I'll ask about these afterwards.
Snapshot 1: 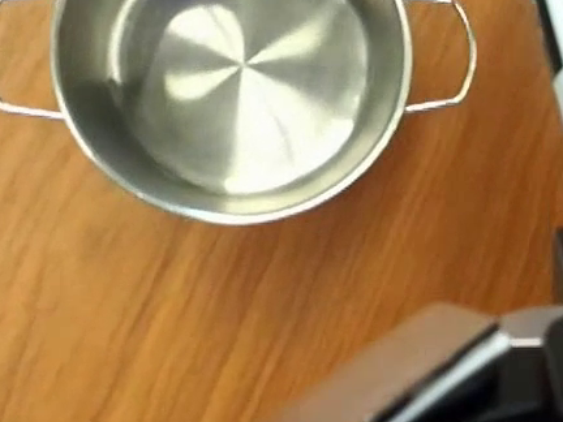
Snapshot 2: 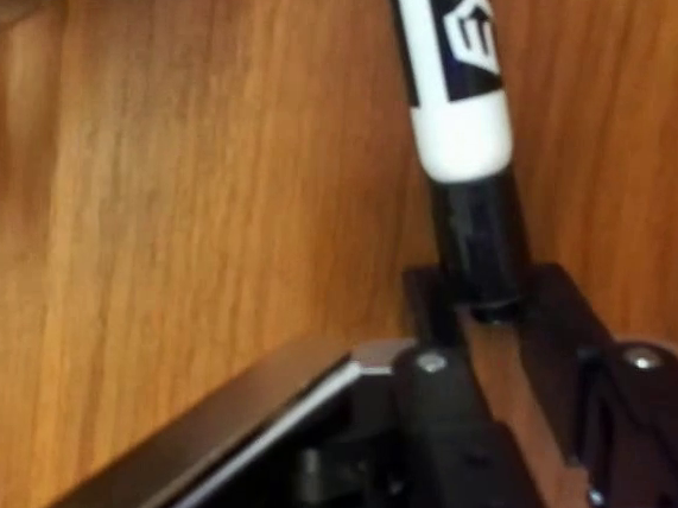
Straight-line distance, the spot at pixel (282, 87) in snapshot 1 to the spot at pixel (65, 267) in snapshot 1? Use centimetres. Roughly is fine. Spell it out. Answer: Nine centimetres.
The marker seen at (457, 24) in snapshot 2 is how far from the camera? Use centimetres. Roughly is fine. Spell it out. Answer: Fourteen centimetres.
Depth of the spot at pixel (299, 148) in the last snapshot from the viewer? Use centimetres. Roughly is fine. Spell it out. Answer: Seventeen centimetres.
